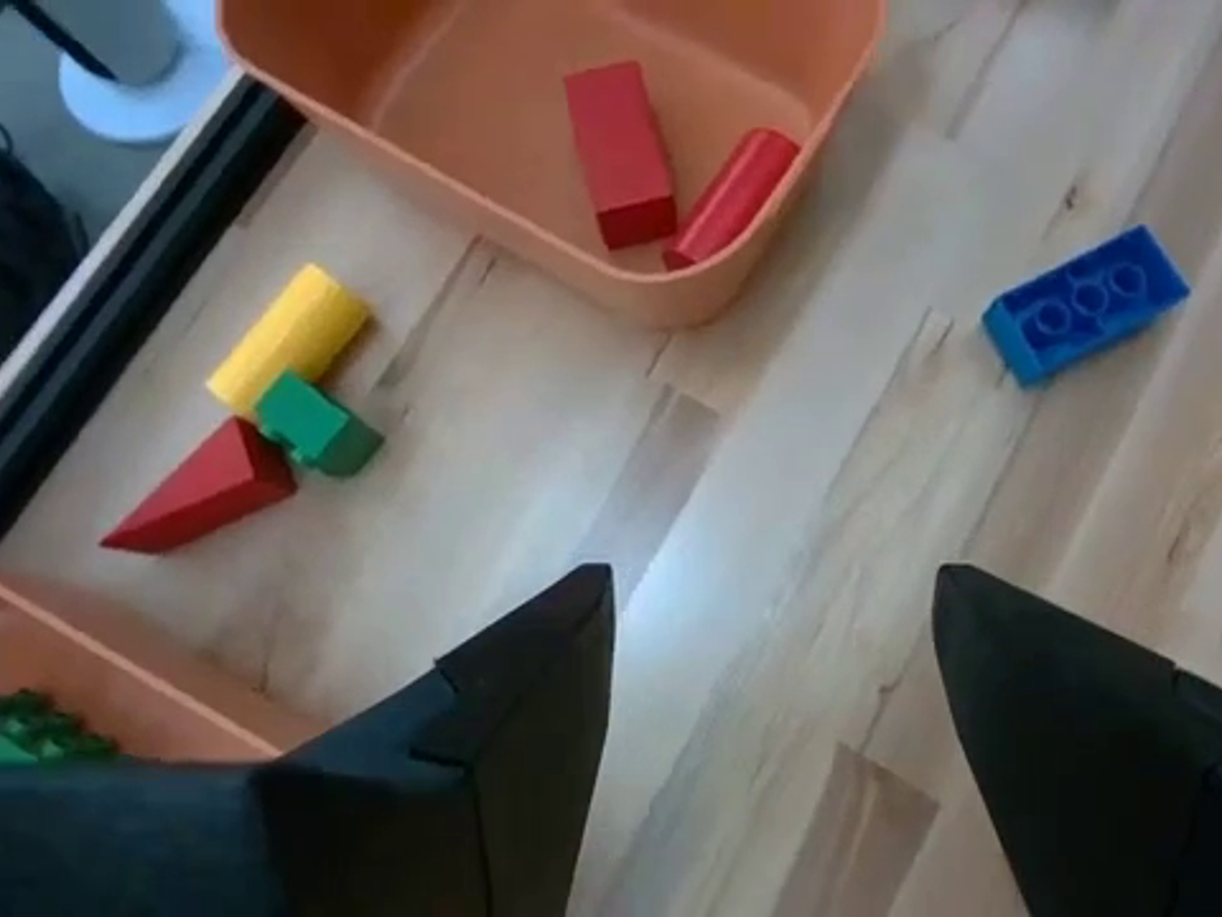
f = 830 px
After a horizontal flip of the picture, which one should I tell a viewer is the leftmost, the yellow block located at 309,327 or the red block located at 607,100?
the red block
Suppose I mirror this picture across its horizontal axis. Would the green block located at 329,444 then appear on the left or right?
left
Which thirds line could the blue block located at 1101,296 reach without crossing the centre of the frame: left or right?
right
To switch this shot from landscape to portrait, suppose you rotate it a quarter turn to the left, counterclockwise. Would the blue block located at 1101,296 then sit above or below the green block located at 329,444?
above
